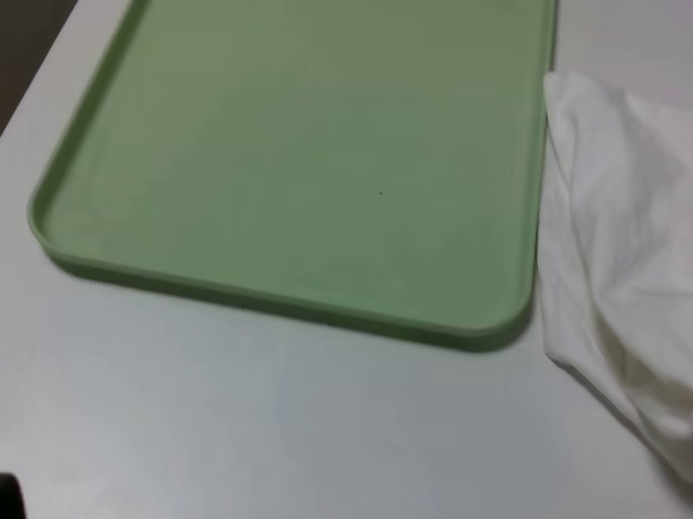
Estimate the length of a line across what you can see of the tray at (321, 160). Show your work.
Actual size: about 26.9 cm
Edges: (65, 137), (540, 176)
Size in pixels = sqrt((540 - 65)^2 + (176 - 137)^2) = 477 px
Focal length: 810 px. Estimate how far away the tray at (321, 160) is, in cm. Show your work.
Distance from the camera = focal length * actual size / size in pixels = 810 * 26.9 / 477 = 45.7 cm
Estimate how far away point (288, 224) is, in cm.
44.0
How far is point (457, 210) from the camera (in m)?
0.448
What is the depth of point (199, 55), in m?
0.507
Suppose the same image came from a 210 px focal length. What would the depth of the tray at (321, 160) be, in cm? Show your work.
Distance from the camera = focal length * actual size / size in pixels = 210 * 26.9 / 477 = 11.8 cm
